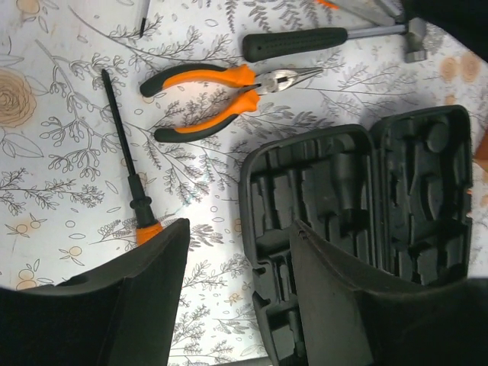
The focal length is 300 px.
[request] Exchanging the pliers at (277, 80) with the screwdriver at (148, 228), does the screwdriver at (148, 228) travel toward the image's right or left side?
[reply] right
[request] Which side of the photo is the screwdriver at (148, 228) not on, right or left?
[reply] right
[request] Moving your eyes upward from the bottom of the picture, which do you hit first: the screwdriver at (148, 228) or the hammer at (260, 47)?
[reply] the screwdriver
